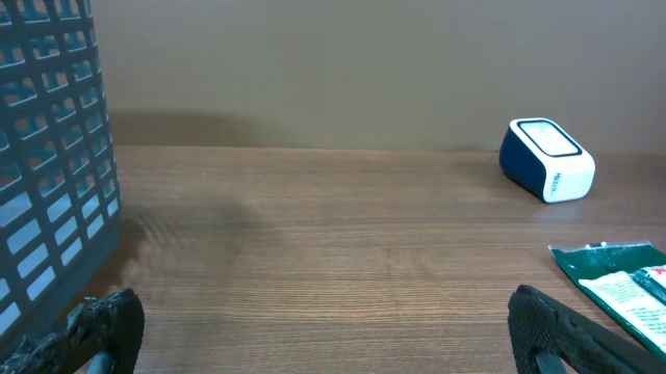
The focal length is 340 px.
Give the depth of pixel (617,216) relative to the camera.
Approximately 0.453 m
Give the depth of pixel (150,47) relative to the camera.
Approximately 0.536 m
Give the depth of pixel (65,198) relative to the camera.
Approximately 0.269 m
